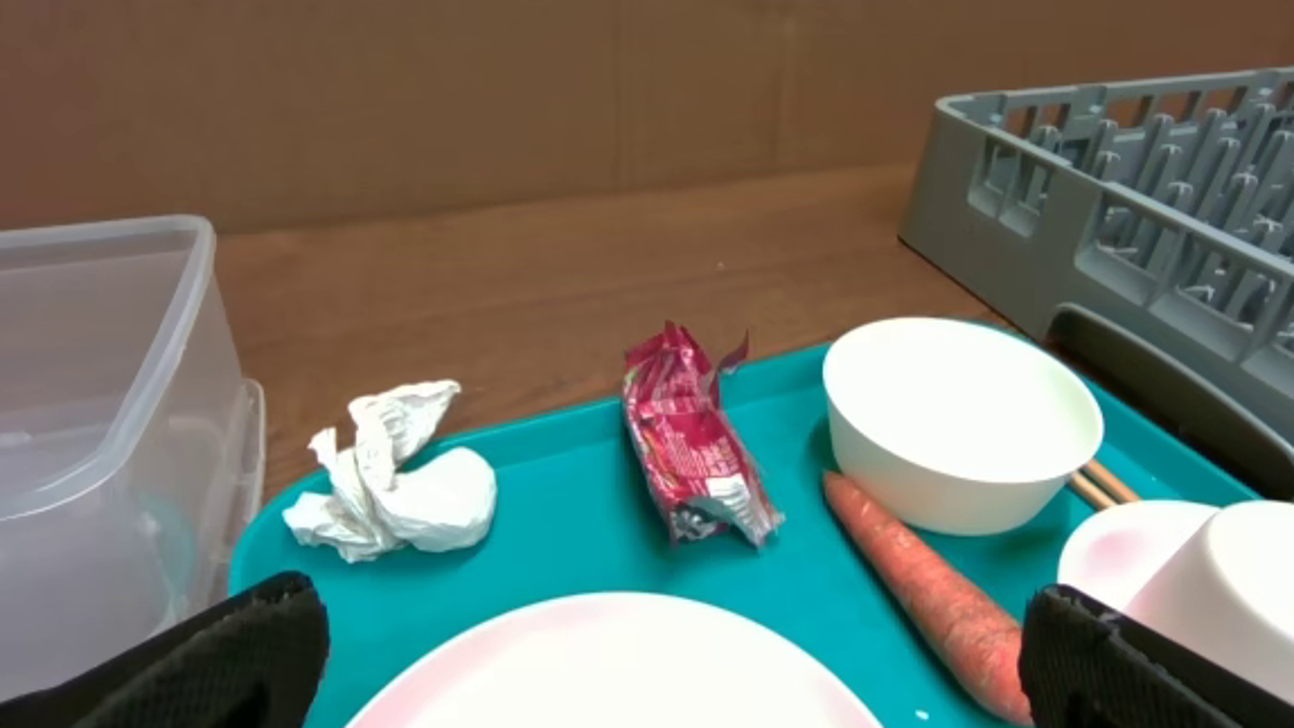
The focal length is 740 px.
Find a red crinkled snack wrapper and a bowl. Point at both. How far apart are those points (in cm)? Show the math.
Red crinkled snack wrapper: at (706, 487), depth ~ 32.4 cm
Bowl: at (968, 422), depth ~ 34.6 cm
Difference across the image ~ 12.7 cm
Depth difference = 34.6 - 32.4 = 2.2 cm
Total distance = sqrt(difference across the image**2 + depth difference**2) = sqrt(12.7**2 + 2.2**2) = 12.9 cm
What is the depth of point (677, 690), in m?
0.247
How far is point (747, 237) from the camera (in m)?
0.566
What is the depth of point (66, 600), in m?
0.212
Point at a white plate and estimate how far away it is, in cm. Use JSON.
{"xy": [636, 675], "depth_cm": 25.0}
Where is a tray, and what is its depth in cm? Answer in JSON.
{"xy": [575, 542], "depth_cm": 31.1}
